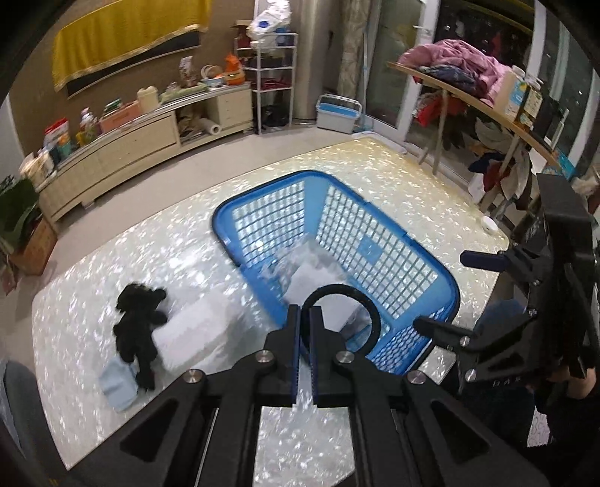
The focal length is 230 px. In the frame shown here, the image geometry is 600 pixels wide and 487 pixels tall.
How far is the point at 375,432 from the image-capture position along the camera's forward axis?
4.3 centimetres

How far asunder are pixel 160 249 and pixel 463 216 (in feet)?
2.29

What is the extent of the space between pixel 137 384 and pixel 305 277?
28.0 centimetres

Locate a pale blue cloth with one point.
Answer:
(119, 386)

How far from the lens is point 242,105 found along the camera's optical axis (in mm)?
1366

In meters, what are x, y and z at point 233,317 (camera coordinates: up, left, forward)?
(-0.081, 0.084, 0.261)

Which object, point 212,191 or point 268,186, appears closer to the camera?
point 268,186

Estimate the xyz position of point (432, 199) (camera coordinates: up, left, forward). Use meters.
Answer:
(0.133, -0.334, 0.515)

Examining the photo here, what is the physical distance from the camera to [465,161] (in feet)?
5.07

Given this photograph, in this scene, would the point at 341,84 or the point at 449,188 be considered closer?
the point at 449,188

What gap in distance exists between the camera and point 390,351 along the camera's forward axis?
0.23 metres

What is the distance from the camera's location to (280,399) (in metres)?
0.07

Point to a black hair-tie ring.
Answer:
(344, 318)

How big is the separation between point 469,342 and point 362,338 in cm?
19.2

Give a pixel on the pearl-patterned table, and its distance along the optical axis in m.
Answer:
(188,269), 0.346 m

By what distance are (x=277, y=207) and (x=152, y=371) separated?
0.953ft

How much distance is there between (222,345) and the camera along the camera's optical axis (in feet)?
0.81

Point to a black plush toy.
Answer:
(139, 325)

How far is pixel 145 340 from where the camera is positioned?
0.745ft

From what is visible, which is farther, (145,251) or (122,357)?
(145,251)

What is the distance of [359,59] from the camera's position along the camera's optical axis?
137.6 cm

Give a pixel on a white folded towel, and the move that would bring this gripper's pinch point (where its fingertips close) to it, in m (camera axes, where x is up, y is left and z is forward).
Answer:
[195, 333], offset (-0.068, 0.133, 0.118)
